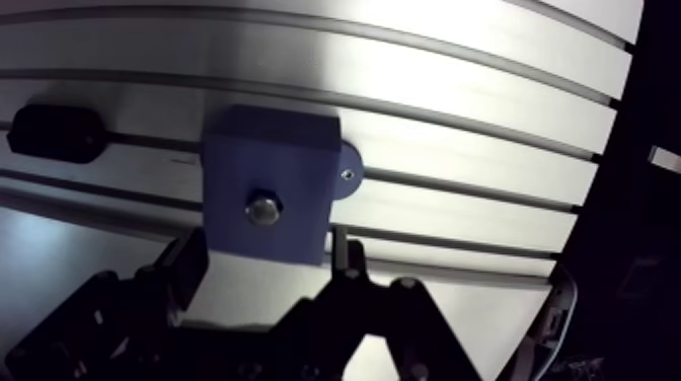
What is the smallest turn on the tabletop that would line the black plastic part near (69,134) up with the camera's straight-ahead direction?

around 79°

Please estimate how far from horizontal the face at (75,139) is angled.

around 12°

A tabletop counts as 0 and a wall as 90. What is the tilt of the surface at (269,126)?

around 90°

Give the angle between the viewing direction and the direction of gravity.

around 26°

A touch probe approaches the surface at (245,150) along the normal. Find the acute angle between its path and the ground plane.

around 85°

